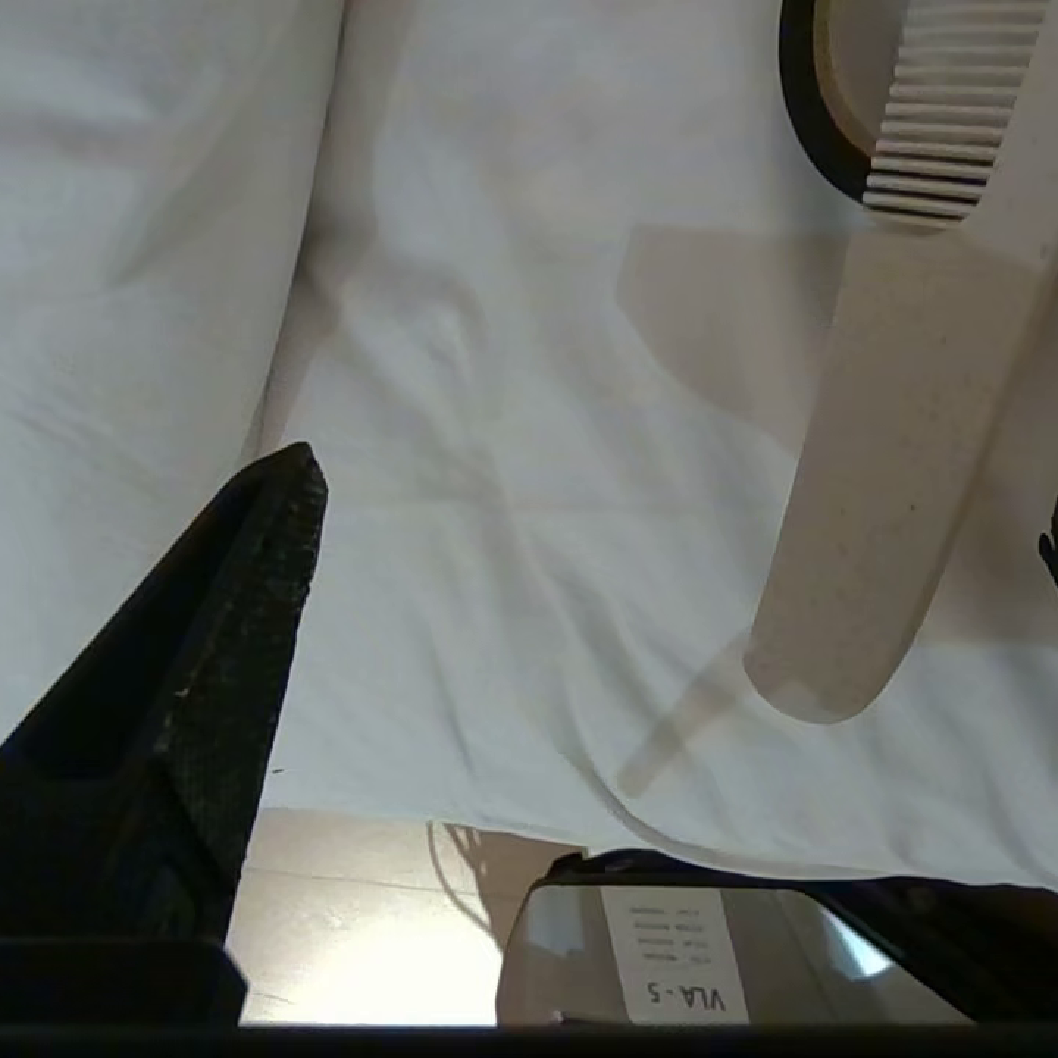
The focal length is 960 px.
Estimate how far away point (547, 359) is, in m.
0.194
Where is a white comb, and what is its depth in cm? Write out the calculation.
Location: (1011, 63)
Endpoints: (835, 316), (1012, 371)
Apparent size = √((1012 - 835)² + (371 - 316)²) = 185 px
Actual size ≈ 2.3 cm
Distance from the camera = focal length × actual size / apparent size = 960 × 2.3 / 185 = 11.9 cm
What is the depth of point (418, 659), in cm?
23.9
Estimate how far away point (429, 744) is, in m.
0.247
